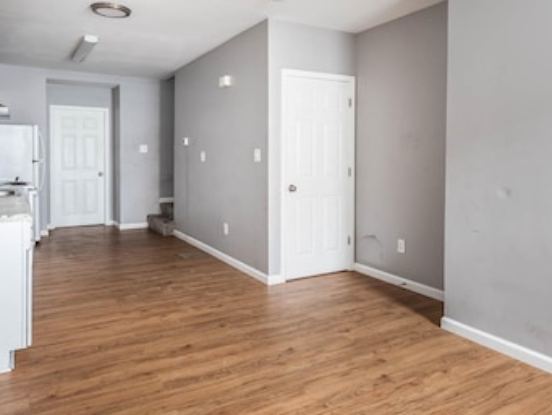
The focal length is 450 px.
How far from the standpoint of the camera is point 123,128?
707 cm

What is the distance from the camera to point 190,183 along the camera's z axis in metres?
6.14

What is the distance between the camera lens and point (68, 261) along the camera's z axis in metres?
5.16

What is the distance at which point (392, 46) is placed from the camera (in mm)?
4026

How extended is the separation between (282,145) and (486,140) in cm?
190

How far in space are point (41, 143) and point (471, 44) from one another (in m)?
5.83

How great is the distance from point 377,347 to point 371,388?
20.2 inches

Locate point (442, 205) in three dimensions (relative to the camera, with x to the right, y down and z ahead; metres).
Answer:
(1.39, -0.03, 3.68)

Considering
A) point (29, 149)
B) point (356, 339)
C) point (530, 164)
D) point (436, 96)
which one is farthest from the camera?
point (29, 149)

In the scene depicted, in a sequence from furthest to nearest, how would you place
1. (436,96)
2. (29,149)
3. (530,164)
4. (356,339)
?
(29,149), (436,96), (356,339), (530,164)

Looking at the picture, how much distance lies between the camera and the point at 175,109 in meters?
6.53

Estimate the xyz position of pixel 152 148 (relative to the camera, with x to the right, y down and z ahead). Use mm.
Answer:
(-2018, -995, 7368)

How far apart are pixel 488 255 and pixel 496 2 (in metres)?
1.58

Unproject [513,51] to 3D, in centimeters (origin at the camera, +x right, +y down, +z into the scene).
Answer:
(143, -94, 256)

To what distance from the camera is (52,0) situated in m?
3.56

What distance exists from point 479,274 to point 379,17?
7.90ft

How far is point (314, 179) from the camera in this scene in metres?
4.40

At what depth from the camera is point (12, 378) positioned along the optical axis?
256cm

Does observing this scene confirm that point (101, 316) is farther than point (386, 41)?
No

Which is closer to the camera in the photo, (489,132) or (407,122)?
(489,132)

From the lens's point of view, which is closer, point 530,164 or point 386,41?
point 530,164

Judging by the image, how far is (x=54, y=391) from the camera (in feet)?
7.98

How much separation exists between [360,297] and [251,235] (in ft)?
4.09
